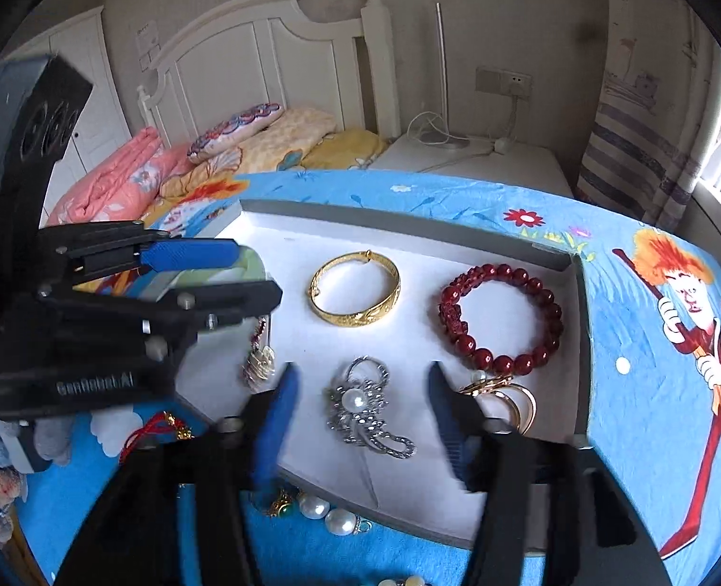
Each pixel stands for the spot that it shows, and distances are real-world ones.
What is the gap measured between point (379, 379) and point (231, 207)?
0.211m

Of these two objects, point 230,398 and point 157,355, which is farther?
point 230,398

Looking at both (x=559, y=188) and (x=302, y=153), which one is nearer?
(x=559, y=188)

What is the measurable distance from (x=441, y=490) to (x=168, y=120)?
6.246 ft

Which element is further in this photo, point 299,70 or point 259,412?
point 299,70

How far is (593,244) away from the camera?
0.199 m

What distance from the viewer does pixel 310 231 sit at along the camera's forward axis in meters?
0.242

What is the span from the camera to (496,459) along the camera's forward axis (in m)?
0.063

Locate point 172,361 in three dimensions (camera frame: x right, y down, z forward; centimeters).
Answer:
(-5.9, 2.1, 7.6)

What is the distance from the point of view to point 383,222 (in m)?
0.208

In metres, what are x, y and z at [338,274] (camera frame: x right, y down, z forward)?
(-0.016, -0.013, 0.207)

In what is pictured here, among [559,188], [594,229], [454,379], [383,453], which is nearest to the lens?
[383,453]

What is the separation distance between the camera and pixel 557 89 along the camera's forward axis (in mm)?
575

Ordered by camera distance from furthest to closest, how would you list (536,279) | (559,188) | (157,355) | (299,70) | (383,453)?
(299,70)
(559,188)
(536,279)
(383,453)
(157,355)

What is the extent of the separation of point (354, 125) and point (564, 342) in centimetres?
103.4

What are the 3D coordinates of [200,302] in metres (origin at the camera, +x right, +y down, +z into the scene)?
(-0.061, 0.003, 0.100)

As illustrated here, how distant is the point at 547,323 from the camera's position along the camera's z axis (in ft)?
0.490

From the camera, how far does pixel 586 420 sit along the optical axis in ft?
0.284

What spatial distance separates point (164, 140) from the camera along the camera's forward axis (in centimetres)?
130.0

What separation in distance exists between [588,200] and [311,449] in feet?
2.471

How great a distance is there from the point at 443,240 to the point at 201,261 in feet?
0.516

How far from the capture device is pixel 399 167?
66.8cm

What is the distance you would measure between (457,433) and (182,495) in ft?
0.498
